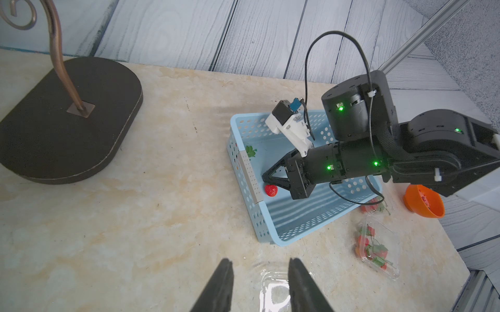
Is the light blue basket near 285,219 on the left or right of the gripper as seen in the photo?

right

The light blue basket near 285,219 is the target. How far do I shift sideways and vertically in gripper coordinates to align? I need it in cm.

right by 6.2 cm and down by 15.9 cm

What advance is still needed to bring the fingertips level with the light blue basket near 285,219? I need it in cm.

~19.3 cm

